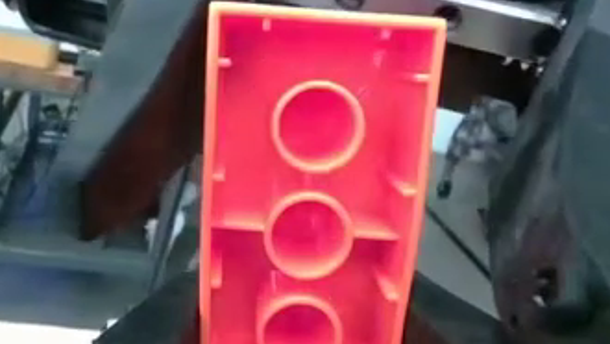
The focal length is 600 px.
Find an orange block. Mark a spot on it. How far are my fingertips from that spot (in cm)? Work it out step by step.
Where the fingertips would meet: at (286, 299), depth ≈ 11.0 cm
Orange block: at (322, 76), depth ≈ 8.5 cm
Forward = object depth - fingertip depth = 8.5 - 11.0 = -2.5 cm
Right of the fingertips ≈ 0.3 cm
Down from the fingertips ≈ -3.6 cm
Total distance = √(forward² + right² + down²) = √((-2.5)² + 0.3² + (-3.6)²) = 4.4 cm
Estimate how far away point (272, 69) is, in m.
0.09
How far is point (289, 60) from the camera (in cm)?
8.4
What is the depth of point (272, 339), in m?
0.09
